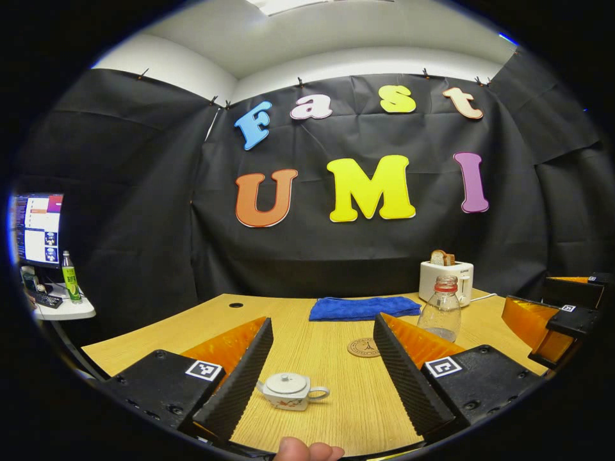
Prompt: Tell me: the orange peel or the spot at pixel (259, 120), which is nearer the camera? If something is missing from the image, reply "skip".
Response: skip

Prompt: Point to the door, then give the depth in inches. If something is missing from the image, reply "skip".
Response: skip

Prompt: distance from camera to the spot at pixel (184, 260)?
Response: 35.2in.

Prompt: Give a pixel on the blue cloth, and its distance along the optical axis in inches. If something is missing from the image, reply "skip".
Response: (363, 307), 22.2in

